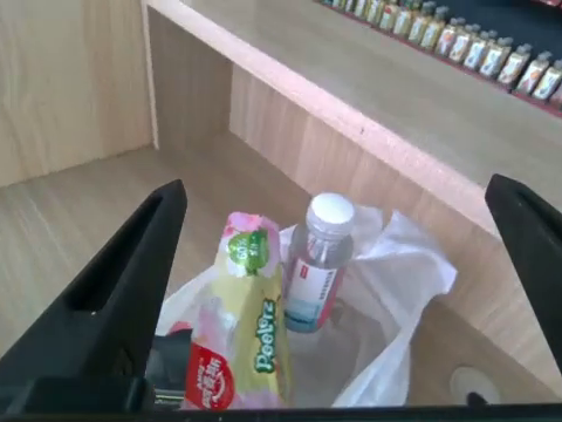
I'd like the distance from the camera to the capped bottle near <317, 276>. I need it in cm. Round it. 33 centimeters
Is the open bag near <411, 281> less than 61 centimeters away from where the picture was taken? Yes
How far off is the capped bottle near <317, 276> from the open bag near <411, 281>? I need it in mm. 92 millimeters
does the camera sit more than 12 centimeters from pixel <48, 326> No
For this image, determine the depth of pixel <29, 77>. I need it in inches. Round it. 19 inches
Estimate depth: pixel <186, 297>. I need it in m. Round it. 0.36 meters
